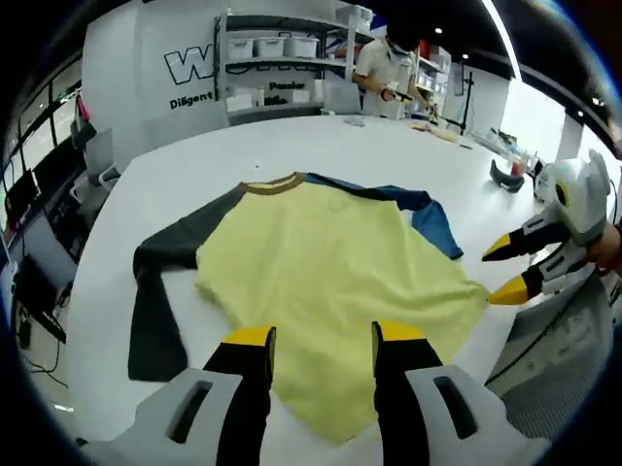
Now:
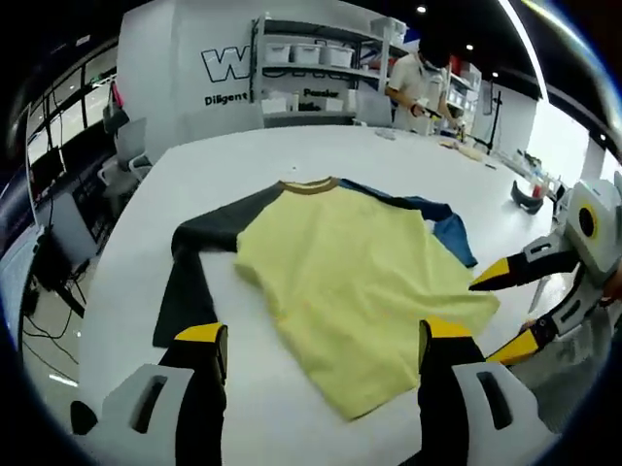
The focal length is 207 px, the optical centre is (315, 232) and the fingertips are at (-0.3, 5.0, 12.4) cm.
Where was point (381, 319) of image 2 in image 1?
[357, 330]
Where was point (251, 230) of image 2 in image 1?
[211, 242]
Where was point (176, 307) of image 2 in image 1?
[145, 336]
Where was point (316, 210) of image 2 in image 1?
[280, 211]
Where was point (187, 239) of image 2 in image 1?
[146, 259]
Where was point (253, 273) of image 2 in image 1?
[212, 293]
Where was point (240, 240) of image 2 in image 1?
[200, 255]
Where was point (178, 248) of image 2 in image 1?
[139, 270]
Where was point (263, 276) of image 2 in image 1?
[222, 296]
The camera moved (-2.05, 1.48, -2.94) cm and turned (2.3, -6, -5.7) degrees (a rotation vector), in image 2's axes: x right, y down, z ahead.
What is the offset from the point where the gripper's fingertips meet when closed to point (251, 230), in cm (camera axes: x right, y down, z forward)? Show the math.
Match in image 1: (211, 242)
Lens distortion: too large to triangulate
Depth ≈ 31.1 cm
Right of the camera ≈ -10.1 cm
Down from the camera ≈ -0.4 cm
From the fingertips = (right, down, depth) - fingertips = (-10.1, -0.4, 31.1) - (-0.3, 5.0, 12.4) = (-9.8, -5.4, 18.7) cm
Is that point where the fingertips would close? no
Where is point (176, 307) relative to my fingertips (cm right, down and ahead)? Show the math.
Match in image 1: (145, 336)
Lens distortion: too large to triangulate
Depth ≈ 20.0 cm
Right of the camera ≈ -17.2 cm
Down from the camera ≈ 9.2 cm
From the fingertips = (right, down, depth) - fingertips = (-17.2, 9.2, 20.0) - (-0.3, 5.0, 12.4) = (-16.9, 4.2, 7.6) cm
Is that point where the fingertips would close? no
